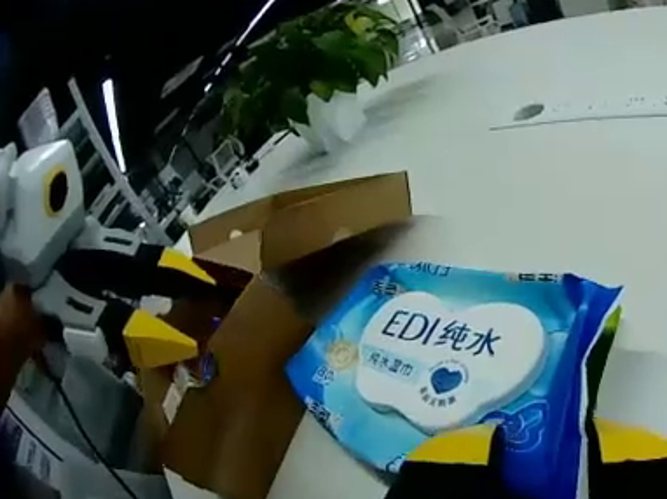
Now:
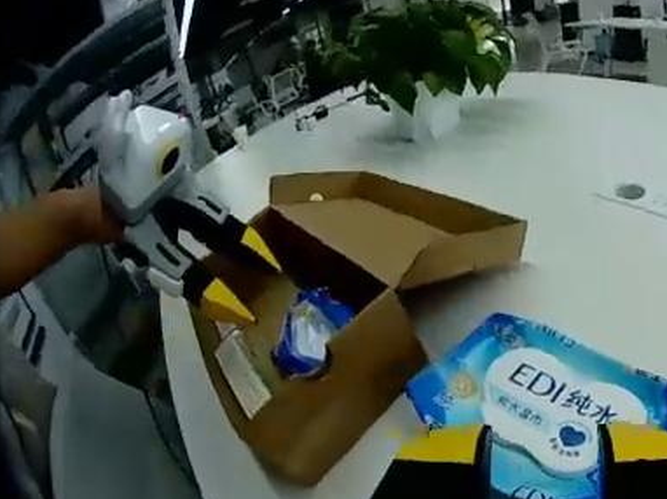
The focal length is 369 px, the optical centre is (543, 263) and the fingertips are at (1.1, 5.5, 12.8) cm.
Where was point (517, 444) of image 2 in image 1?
[388, 404]
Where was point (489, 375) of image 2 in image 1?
[364, 335]
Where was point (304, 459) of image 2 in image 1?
[232, 476]
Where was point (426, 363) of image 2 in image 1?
[305, 342]
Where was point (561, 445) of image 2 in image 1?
[433, 394]
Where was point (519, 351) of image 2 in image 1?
[396, 299]
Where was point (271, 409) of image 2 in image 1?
[177, 429]
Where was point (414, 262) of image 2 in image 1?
[263, 240]
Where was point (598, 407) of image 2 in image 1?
[476, 335]
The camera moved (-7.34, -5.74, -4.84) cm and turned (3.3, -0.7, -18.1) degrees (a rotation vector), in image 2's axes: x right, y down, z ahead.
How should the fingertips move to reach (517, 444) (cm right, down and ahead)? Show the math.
Match in image 1: (388, 404)
Lens distortion: too large to triangulate
Estimated depth: about 19.9 cm
Right of the camera: about -1.5 cm
Down from the camera: about 10.6 cm
Offset = (right, down, depth) - fingertips = (-1.5, 10.6, 19.9) - (1.1, 5.5, 12.8) = (-2.6, 5.1, 7.1) cm
Between the fingers? no
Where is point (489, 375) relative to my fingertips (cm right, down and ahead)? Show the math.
Match in image 1: (364, 335)
Lens distortion: too large to triangulate
Estimated depth: about 23.9 cm
Right of the camera: about -3.6 cm
Down from the camera: about 7.6 cm
Offset = (right, down, depth) - fingertips = (-3.6, 7.6, 23.9) - (1.1, 5.5, 12.8) = (-4.7, 2.1, 11.1) cm
Between the fingers? no
